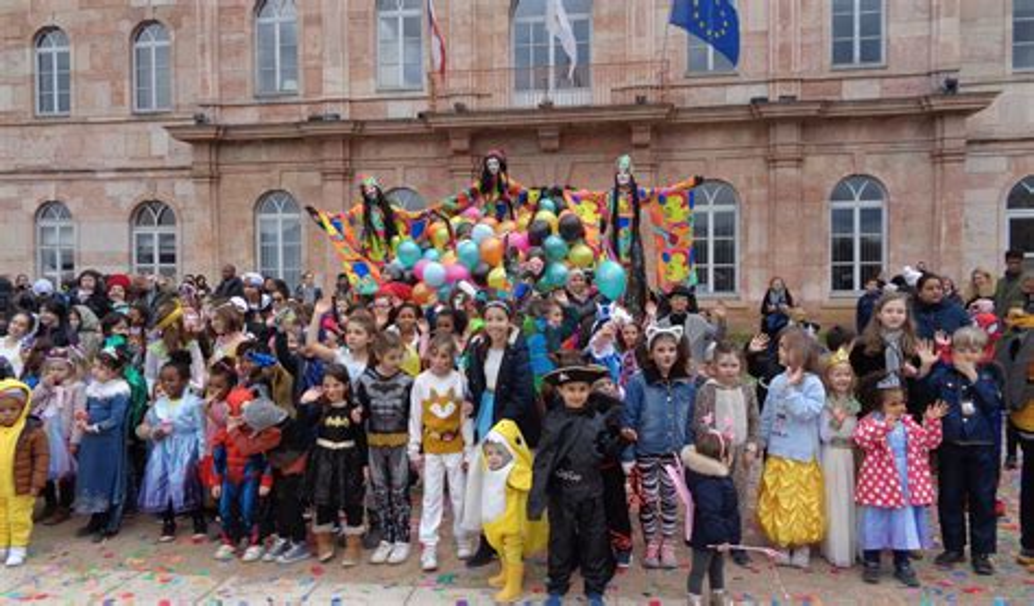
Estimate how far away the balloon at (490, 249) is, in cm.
877.0
